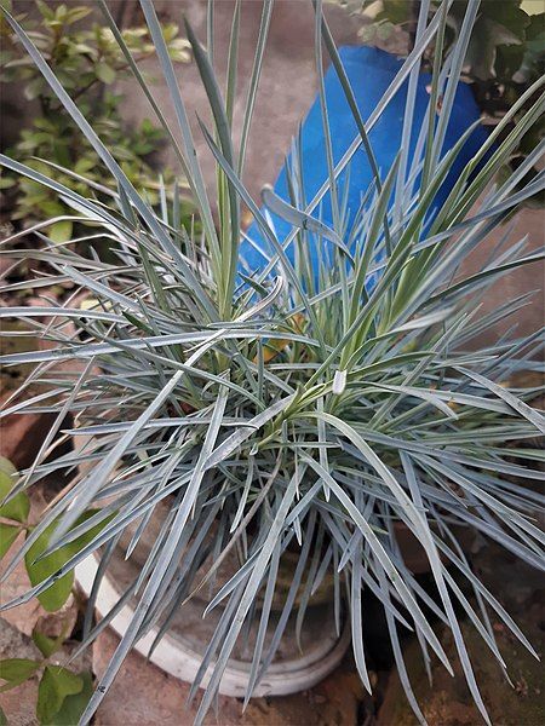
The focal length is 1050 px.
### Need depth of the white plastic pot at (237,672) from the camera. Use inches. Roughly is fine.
27 inches.

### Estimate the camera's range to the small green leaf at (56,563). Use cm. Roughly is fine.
60 centimetres.

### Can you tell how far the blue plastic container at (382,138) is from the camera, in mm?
754 millimetres.

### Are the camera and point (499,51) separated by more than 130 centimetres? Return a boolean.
False

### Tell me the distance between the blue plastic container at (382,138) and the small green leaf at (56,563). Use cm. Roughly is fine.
37 centimetres.

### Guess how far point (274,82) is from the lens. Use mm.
999 millimetres.

